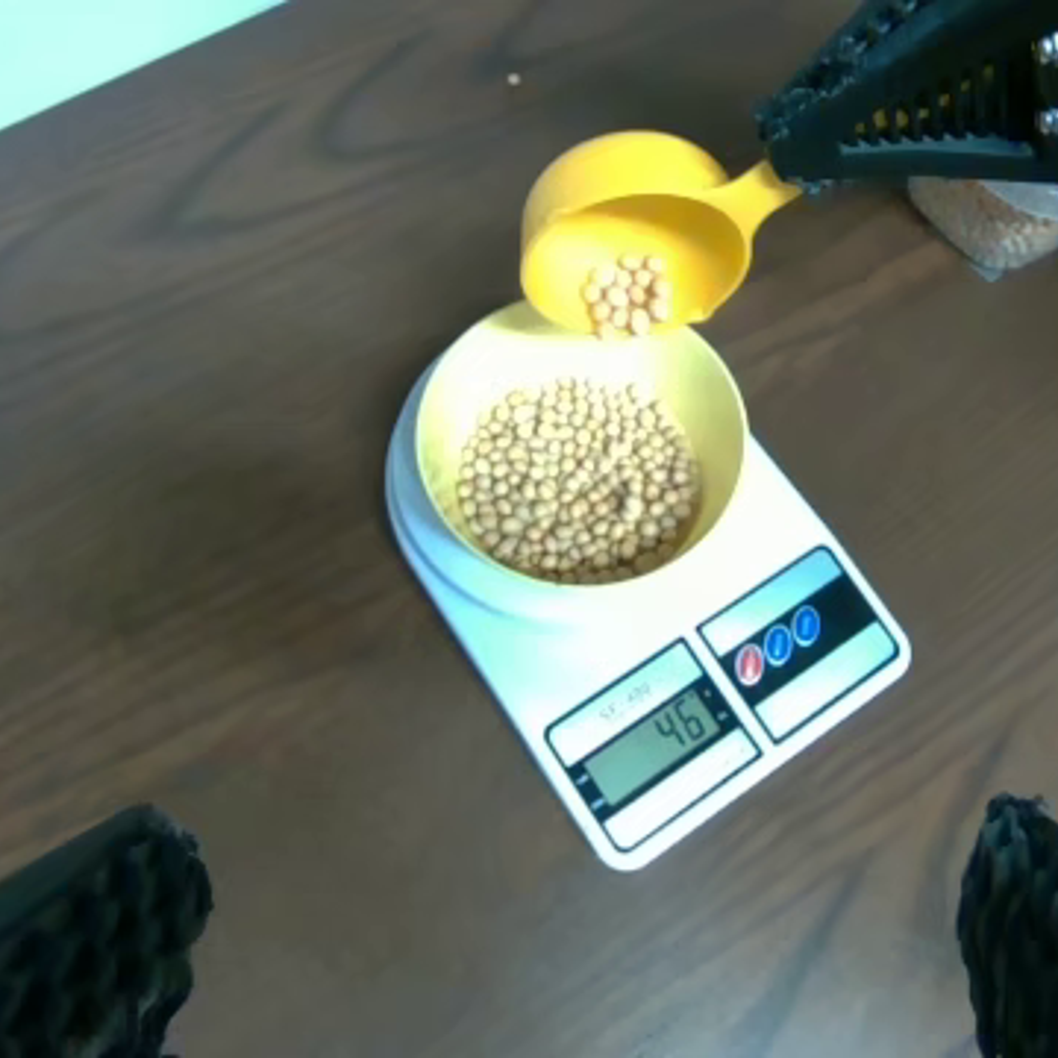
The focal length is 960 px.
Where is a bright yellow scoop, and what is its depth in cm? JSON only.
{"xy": [636, 236], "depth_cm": 26.9}
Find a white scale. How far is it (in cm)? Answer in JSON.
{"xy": [659, 633], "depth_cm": 38.2}
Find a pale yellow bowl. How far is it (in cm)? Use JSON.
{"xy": [580, 471], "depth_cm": 37.9}
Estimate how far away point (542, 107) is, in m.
0.515
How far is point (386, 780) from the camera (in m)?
0.376
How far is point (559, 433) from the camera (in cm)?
38.5
